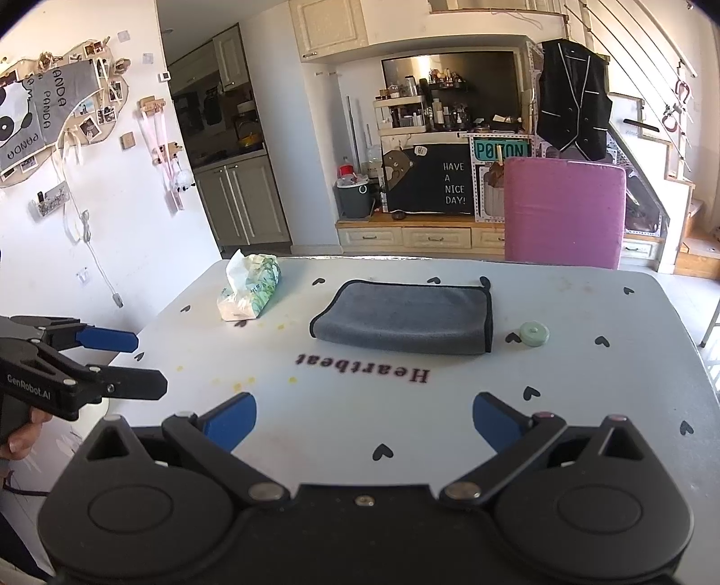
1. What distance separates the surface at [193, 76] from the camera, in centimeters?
203.8
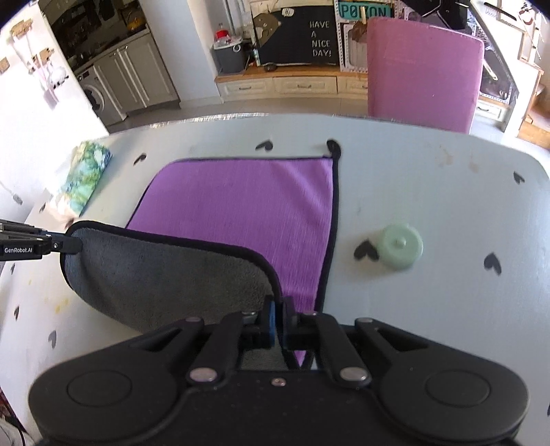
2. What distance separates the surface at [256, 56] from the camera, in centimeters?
166.6
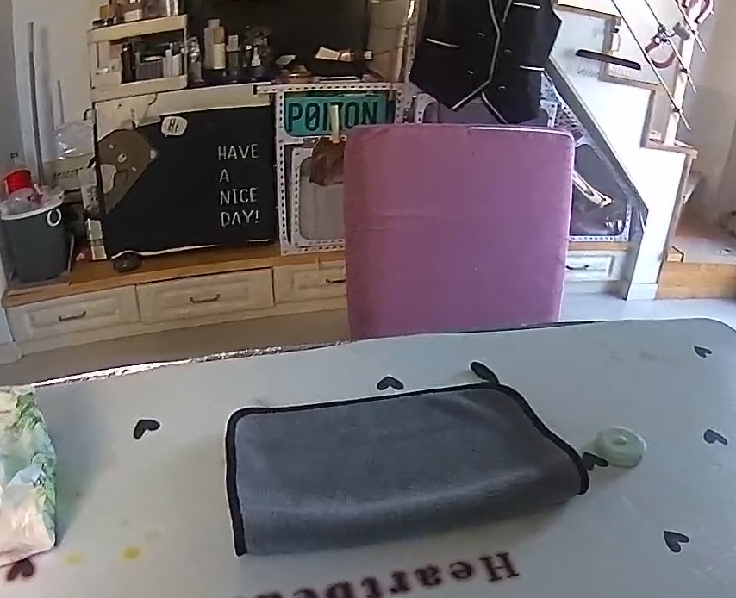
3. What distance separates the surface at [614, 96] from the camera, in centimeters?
223.0
